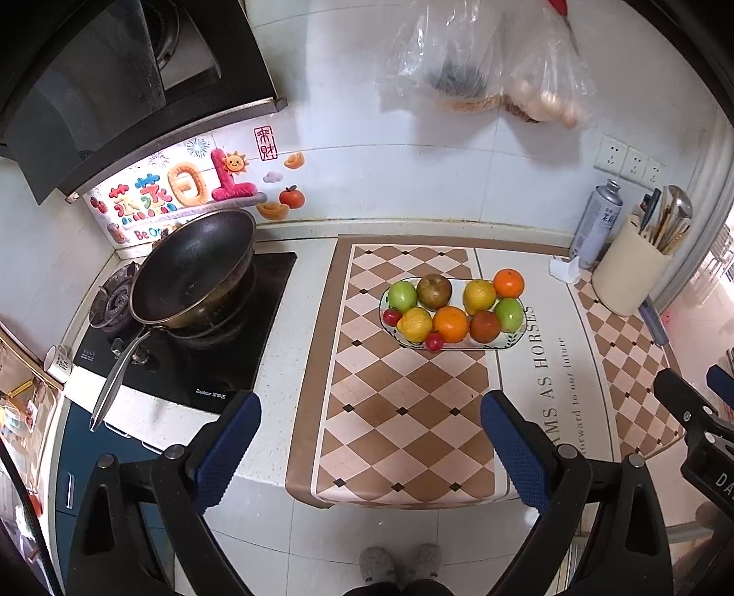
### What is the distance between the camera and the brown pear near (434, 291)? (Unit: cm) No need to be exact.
48 centimeters

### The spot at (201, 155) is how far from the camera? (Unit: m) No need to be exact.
0.51 meters

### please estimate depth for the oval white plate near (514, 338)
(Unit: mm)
454 millimeters

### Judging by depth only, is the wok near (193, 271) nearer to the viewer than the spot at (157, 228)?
Yes

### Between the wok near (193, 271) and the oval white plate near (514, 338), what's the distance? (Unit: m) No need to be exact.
0.69 meters

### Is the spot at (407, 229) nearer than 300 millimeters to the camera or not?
No

